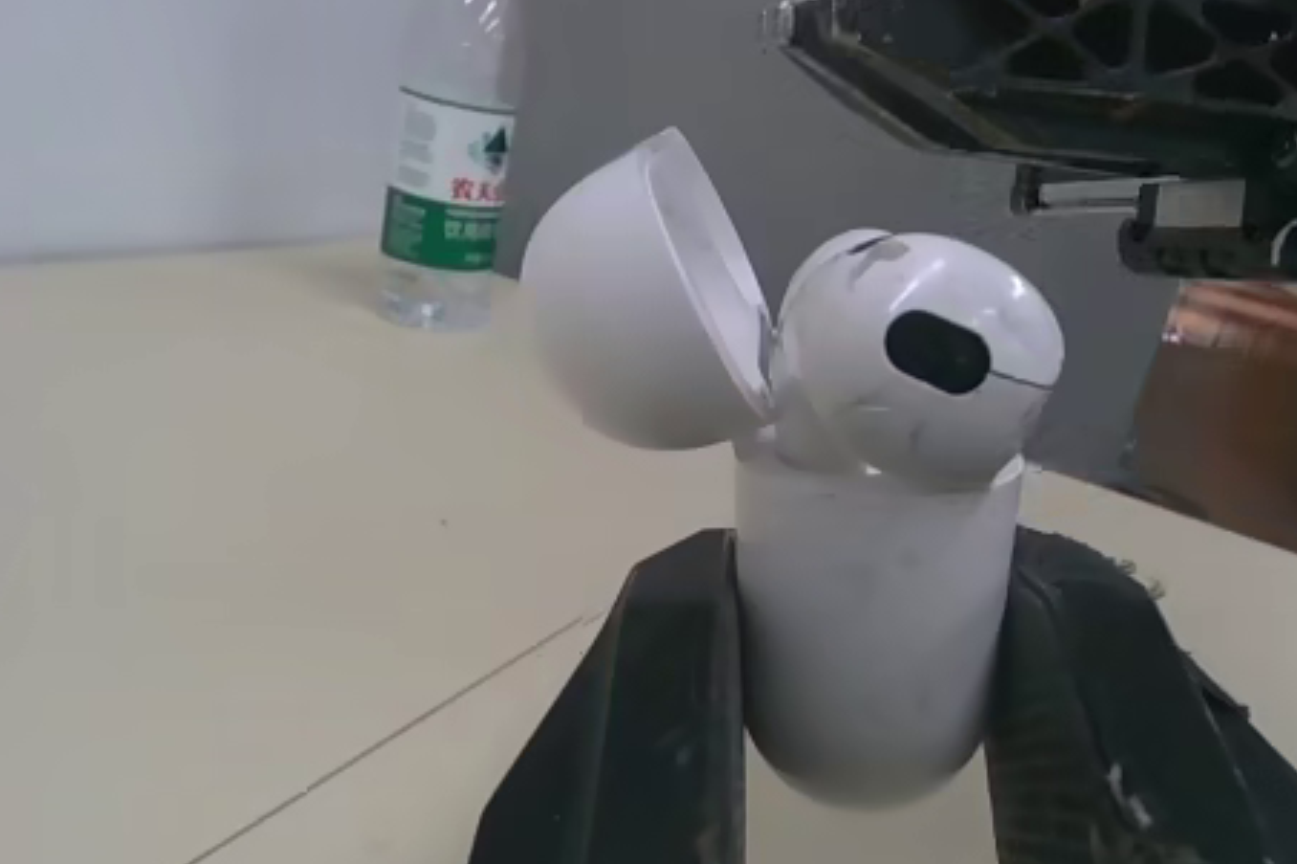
### For my lab report, what is the width of the lid at (638, 302) (centimeters)?
1.6

